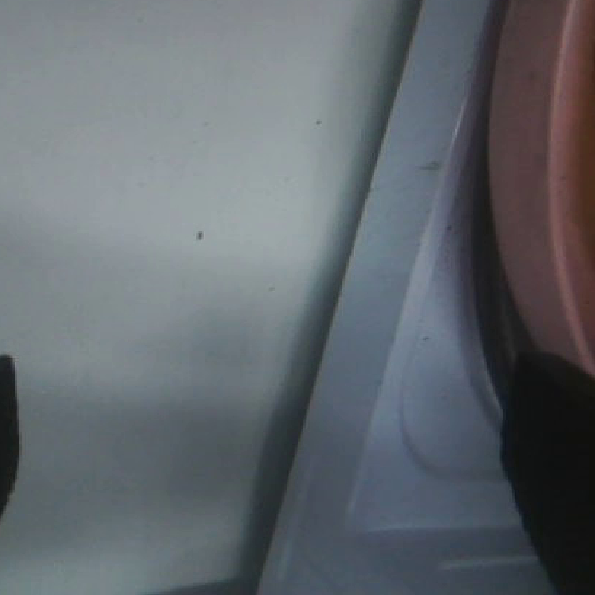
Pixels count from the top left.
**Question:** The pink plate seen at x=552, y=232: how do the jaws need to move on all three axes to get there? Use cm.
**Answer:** 7.7 centimeters to the right; 0.1 centimeters up; 7.4 centimeters forward

